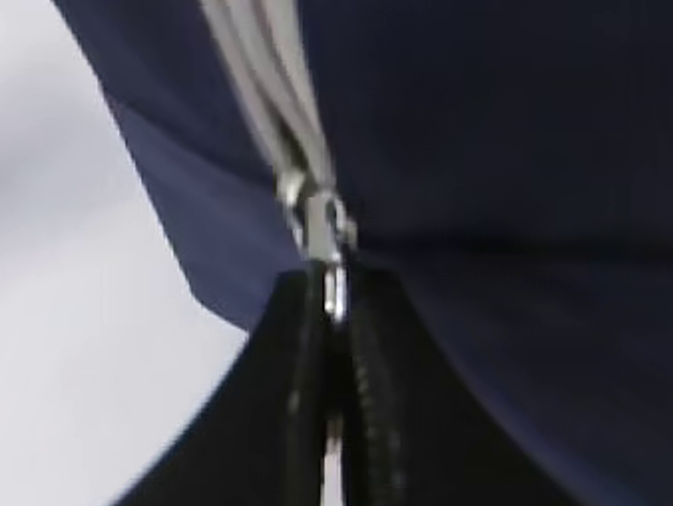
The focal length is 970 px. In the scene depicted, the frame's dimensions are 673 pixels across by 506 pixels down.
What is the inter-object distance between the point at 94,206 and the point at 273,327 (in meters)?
0.190

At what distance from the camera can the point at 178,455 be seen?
0.268ft

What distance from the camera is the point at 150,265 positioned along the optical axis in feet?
0.867

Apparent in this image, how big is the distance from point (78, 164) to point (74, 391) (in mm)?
74

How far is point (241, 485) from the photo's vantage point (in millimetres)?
77

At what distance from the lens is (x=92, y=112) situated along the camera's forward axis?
0.301 meters

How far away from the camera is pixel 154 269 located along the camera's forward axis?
0.263 meters

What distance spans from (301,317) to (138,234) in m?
0.175

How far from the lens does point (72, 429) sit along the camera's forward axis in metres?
0.243

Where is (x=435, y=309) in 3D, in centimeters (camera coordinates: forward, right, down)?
(12.6, 1.2, 0.7)

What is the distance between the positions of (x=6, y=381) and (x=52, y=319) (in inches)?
0.73

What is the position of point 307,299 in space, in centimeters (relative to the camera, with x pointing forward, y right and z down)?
(10.8, -0.3, 0.5)

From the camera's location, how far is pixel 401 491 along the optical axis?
0.076 meters

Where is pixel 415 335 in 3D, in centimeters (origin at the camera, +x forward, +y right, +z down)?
(10.0, 0.8, 0.8)

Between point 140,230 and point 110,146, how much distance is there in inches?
1.38

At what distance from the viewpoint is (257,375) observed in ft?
0.306

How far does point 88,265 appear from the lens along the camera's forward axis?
0.269 m
